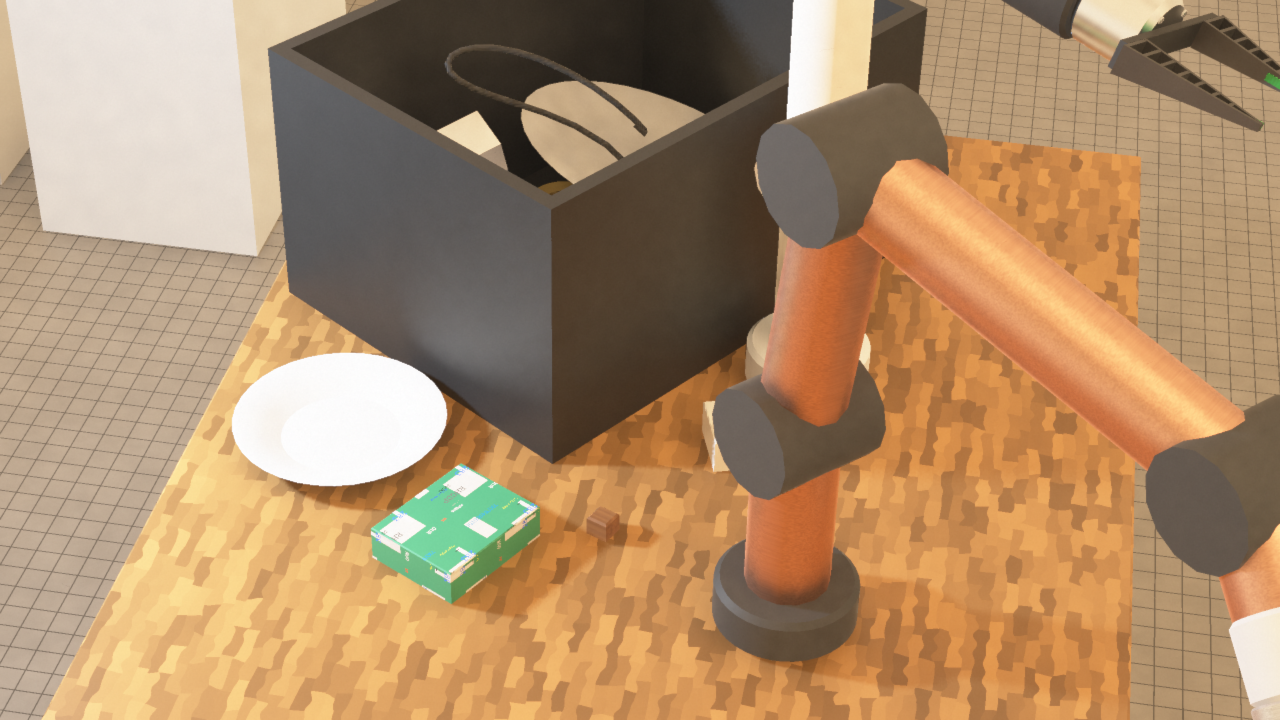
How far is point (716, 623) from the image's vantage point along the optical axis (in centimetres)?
156.5

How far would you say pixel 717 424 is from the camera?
1485 millimetres

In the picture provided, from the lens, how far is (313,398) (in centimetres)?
175.0

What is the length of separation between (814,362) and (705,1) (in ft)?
2.068

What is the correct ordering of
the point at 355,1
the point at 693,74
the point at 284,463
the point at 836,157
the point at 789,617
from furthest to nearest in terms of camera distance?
the point at 355,1
the point at 693,74
the point at 284,463
the point at 789,617
the point at 836,157

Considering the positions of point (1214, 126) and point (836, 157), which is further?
point (1214, 126)

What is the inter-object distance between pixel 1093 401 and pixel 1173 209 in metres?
2.077

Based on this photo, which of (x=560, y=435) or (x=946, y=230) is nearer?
(x=946, y=230)

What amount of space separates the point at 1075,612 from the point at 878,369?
0.951 feet

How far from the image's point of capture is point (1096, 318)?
4.187 ft

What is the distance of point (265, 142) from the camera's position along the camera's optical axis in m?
3.114

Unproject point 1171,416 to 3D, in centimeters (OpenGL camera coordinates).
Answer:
(28.3, -3.0, -125.6)

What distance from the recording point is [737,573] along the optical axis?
1561 mm

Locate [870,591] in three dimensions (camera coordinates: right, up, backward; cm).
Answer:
(15.7, -15.7, -160.1)

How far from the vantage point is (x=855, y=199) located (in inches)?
51.11

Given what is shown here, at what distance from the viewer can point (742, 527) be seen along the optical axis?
65.01 inches

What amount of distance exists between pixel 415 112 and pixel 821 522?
0.555m
